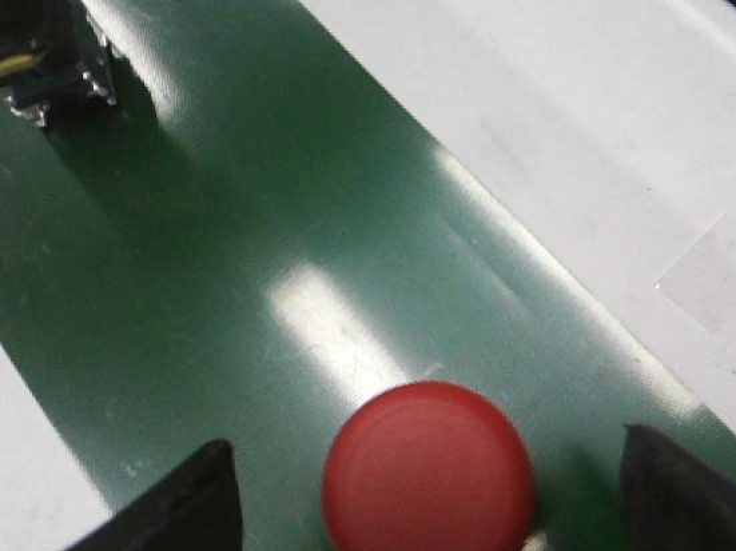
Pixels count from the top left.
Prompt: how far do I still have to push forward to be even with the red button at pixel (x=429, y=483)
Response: 0.7 cm

